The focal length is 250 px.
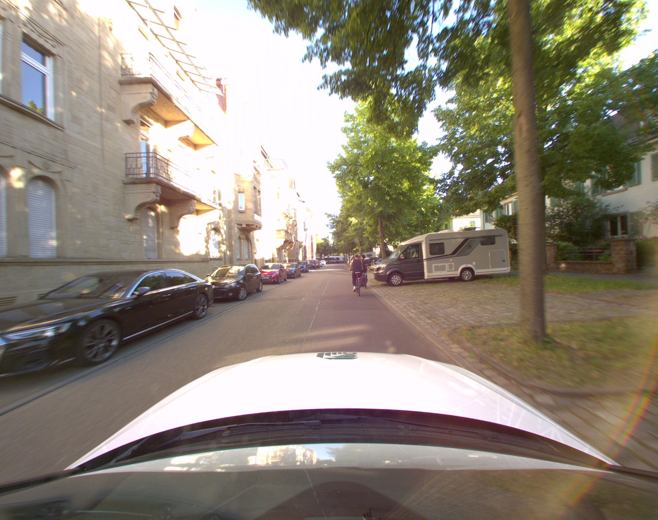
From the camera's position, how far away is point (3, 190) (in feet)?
18.8

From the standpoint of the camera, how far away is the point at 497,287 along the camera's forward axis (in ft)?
32.4

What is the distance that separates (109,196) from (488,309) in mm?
12106

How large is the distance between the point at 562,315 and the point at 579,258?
1151cm

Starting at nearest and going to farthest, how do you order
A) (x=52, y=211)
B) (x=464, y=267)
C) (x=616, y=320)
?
(x=616, y=320)
(x=52, y=211)
(x=464, y=267)

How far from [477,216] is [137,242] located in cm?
3708

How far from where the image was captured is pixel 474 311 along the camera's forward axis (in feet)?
21.0

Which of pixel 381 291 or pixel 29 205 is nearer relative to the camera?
pixel 29 205

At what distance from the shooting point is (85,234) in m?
7.34

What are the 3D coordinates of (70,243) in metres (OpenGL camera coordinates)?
(-7.41, 0.42, -6.94)

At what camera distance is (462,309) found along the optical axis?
6734 millimetres

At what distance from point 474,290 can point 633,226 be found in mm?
11788

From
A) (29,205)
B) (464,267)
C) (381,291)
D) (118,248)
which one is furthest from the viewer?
(464,267)

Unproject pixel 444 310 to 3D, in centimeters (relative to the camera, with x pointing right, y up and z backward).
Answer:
(302, -140, -669)

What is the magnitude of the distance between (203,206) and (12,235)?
687cm

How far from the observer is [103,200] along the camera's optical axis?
7.93 metres

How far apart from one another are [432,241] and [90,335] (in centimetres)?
1274

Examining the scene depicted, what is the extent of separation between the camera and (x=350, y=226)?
29516 millimetres

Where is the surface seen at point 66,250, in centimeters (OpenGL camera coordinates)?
(-743, 23, -684)

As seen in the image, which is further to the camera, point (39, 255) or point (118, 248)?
point (118, 248)

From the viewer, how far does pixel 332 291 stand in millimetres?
11756

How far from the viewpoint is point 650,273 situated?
9.74 meters

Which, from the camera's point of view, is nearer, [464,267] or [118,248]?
[118,248]
